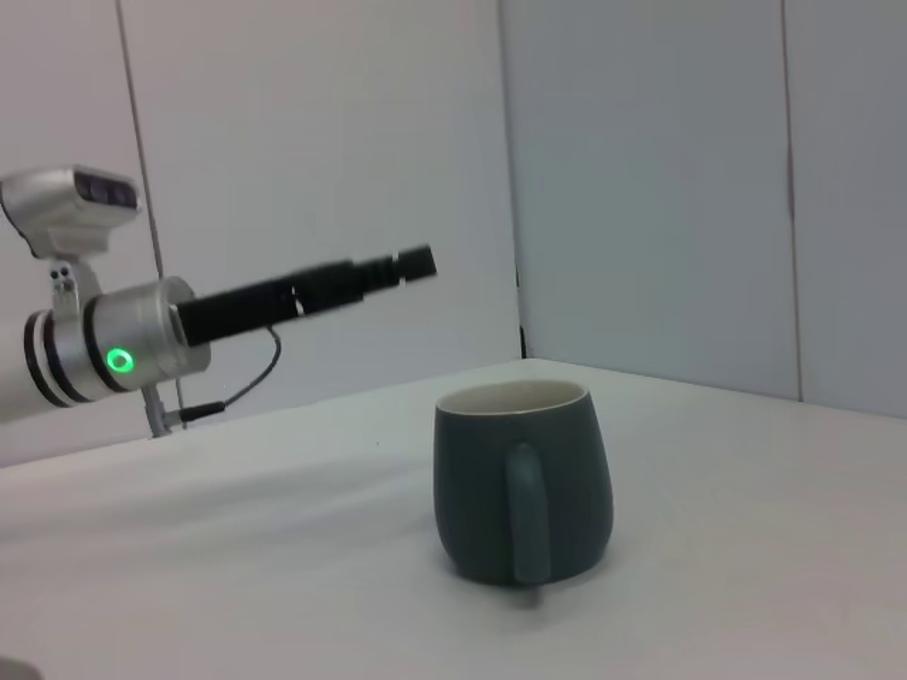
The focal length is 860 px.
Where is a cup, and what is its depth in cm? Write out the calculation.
Position in the image: (523, 480)
Edge pixels: (434, 483), (610, 483)
Size in the image = 610 - 434 = 176 px
Actual size ≈ 9.3 cm
Depth = focal length * actual size / size in the image = 860 * 9.3 / 176 = 45.4 cm
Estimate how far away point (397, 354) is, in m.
1.005
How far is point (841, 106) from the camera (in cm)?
65.0
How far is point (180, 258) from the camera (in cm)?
86.9
